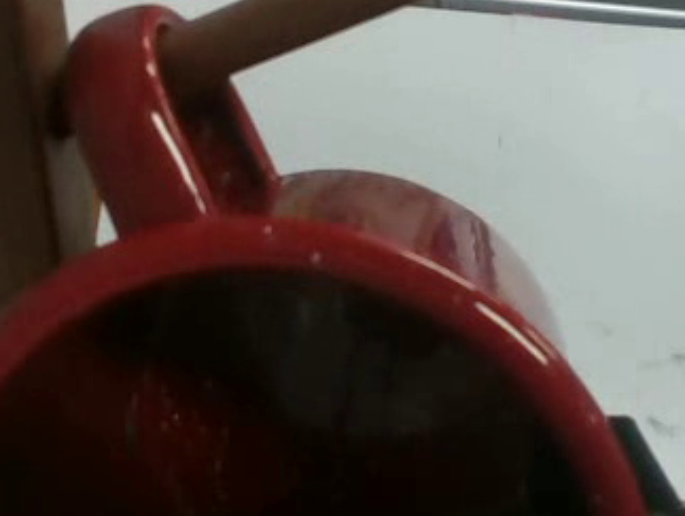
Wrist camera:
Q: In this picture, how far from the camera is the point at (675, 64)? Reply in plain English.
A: Its depth is about 27.0 inches.
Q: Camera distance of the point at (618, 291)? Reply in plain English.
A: The camera is 22.2 inches from the point at (618, 291).
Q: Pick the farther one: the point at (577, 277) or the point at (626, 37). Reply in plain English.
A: My answer is the point at (626, 37).
